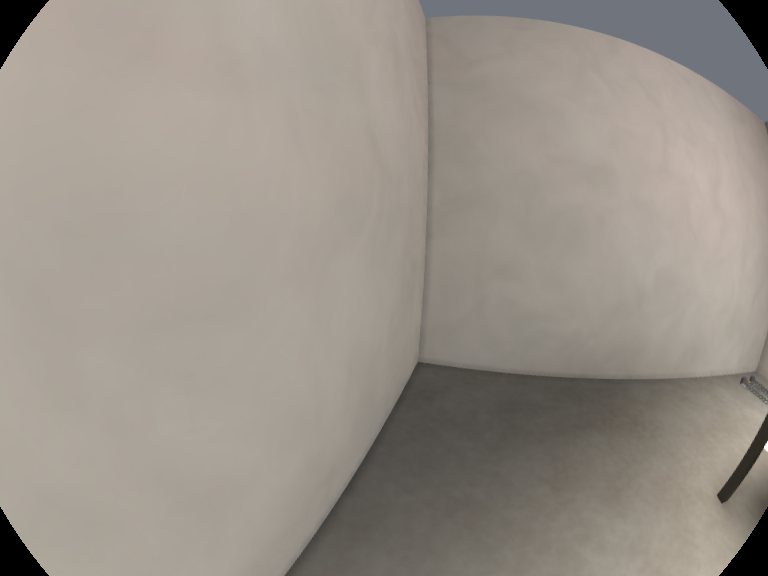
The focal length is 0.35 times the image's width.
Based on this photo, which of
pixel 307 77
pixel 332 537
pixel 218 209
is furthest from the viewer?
pixel 332 537

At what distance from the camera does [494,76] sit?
4.069ft

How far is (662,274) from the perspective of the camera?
1.074m

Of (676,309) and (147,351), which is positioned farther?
(676,309)

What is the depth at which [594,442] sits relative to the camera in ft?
2.648

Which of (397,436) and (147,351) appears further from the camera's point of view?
(397,436)

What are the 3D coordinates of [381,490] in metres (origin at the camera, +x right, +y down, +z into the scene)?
(-0.009, 0.696, 0.731)

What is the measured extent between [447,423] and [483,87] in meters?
1.955

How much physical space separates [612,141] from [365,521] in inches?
89.96

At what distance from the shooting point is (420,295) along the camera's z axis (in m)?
1.596

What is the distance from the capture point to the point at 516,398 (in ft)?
4.160

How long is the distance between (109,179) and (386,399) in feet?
3.820

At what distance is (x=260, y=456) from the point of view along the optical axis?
0.368 meters

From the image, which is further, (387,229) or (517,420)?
(517,420)

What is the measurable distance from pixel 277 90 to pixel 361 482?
3.615 feet

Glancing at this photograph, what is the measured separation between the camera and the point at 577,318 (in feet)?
4.444

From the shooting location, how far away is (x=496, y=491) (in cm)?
68.7

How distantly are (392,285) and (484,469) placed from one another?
2.678 ft

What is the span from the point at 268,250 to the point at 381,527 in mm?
825

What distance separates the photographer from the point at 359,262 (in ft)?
2.333

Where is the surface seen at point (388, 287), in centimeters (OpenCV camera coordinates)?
(1.6, -0.2, 97.5)

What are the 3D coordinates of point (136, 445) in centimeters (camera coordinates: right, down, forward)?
(-27.3, 17.4, 16.4)

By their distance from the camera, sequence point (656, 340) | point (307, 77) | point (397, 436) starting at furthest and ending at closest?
point (656, 340), point (397, 436), point (307, 77)
